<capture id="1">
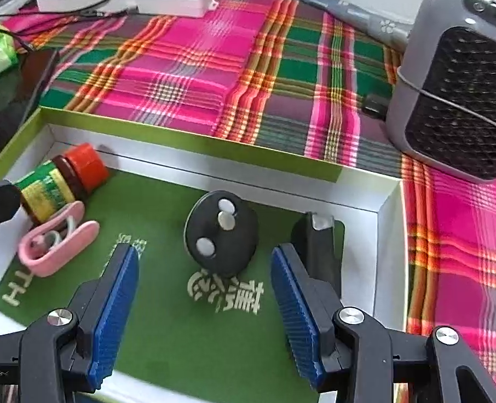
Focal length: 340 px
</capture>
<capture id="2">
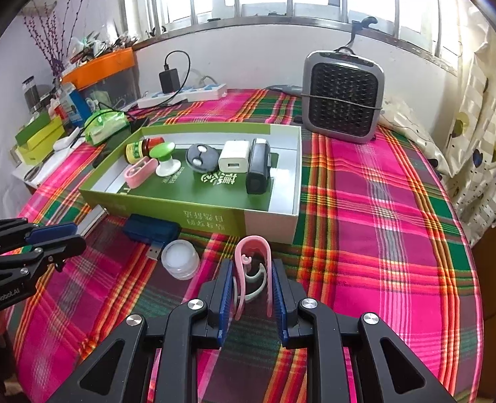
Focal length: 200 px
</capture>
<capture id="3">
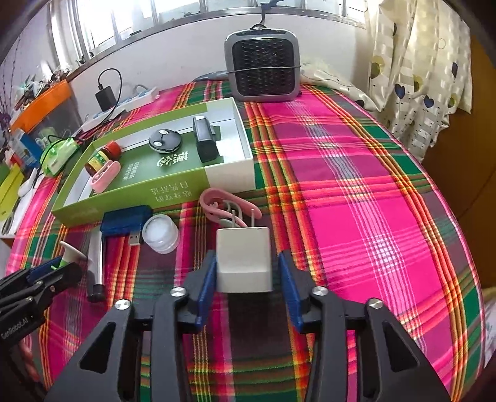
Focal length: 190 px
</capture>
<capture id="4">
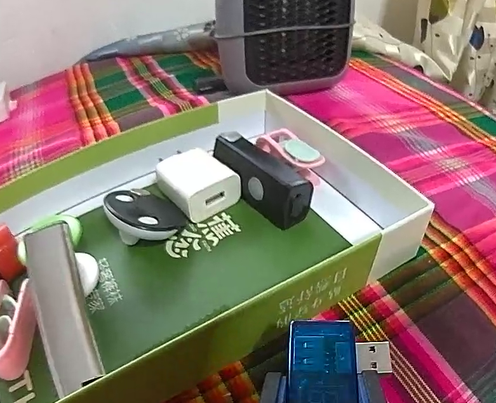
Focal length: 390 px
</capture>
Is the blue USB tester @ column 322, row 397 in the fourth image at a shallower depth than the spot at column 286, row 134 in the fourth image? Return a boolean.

True

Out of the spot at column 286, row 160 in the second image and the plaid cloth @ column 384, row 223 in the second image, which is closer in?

The plaid cloth @ column 384, row 223 in the second image

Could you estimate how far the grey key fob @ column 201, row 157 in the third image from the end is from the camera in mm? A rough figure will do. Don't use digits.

Two hundred twenty-one millimetres

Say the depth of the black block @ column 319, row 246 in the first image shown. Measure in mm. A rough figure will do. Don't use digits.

One hundred sixty millimetres

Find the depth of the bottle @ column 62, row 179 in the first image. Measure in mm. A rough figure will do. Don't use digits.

One hundred sixty-seven millimetres

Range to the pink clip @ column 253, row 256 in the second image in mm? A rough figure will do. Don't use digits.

One hundred twenty-two millimetres

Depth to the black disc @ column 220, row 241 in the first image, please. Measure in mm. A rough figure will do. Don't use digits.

One hundred sixty-seven millimetres

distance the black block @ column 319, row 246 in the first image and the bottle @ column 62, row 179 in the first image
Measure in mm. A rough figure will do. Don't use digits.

One hundred forty-two millimetres

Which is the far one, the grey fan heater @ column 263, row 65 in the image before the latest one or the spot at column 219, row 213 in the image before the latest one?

The grey fan heater @ column 263, row 65 in the image before the latest one

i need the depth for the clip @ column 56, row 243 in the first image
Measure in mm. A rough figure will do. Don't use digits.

One hundred sixty millimetres

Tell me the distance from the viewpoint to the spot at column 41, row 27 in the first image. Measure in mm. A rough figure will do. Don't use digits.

Three hundred twenty-eight millimetres

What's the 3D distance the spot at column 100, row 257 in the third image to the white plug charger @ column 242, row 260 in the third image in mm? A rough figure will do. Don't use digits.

One hundred twenty-eight millimetres

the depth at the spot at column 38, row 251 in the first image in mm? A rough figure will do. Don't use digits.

One hundred sixty millimetres

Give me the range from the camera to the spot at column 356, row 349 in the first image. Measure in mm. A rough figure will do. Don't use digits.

Seventy-two millimetres

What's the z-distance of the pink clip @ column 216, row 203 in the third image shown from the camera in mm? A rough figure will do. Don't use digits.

One hundred forty-one millimetres

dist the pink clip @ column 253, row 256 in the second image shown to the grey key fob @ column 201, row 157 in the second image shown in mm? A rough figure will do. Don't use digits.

One hundred forty-one millimetres

